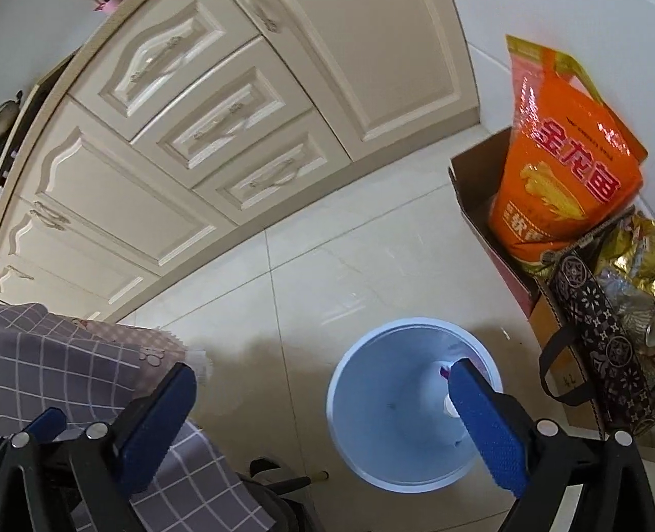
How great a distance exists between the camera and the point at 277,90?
63.0cm

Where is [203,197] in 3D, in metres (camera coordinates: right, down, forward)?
(-0.354, -0.200, 0.843)

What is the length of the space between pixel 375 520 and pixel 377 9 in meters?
1.11

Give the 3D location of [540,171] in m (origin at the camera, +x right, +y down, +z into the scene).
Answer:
(0.352, -0.159, 0.418)

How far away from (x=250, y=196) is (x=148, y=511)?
82.6 centimetres

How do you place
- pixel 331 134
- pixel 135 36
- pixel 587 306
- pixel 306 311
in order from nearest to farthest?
1. pixel 587 306
2. pixel 135 36
3. pixel 331 134
4. pixel 306 311

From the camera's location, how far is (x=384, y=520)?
0.52m

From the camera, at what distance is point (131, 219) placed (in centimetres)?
82.7

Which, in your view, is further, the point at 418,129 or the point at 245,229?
the point at 245,229

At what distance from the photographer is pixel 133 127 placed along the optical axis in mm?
592

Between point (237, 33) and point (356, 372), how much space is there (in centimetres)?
68.0

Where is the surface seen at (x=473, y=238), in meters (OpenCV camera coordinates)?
(0.357, -0.070, 0.714)

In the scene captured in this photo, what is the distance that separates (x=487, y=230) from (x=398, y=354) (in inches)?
13.96

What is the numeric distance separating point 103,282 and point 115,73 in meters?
0.86

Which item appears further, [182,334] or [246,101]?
[182,334]

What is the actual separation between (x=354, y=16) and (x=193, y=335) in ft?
3.46

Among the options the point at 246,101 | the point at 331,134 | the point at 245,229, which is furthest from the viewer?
the point at 245,229

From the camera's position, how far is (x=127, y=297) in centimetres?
115.5

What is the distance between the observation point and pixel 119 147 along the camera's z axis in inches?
24.50

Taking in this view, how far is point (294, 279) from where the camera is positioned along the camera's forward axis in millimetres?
907

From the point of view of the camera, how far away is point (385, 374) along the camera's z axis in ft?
1.78

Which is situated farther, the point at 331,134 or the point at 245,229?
the point at 245,229

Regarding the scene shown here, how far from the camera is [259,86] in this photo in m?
0.61
